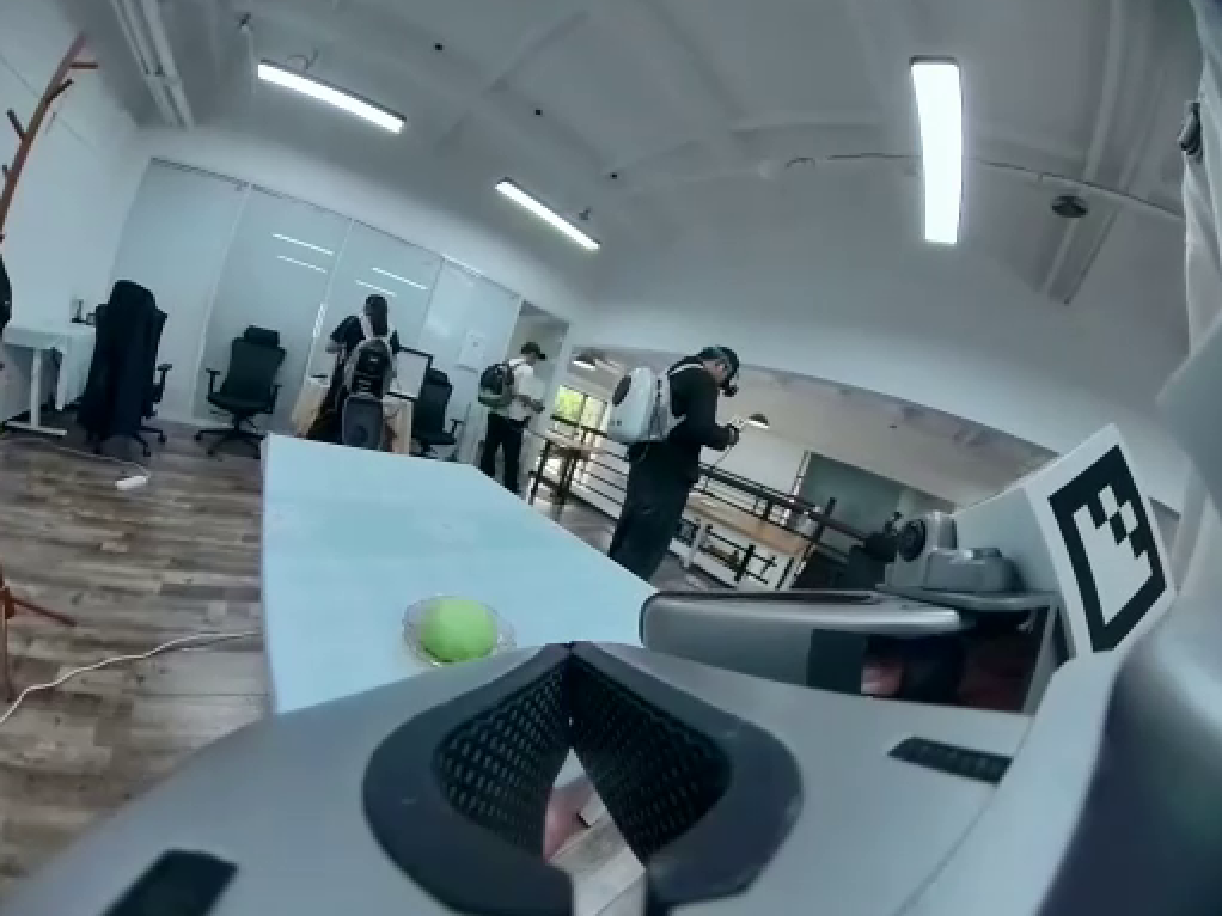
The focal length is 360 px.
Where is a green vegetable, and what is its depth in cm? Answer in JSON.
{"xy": [455, 632], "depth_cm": 43.5}
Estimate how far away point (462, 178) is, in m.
3.40
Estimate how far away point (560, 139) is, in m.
2.86
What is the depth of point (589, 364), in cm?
572.2
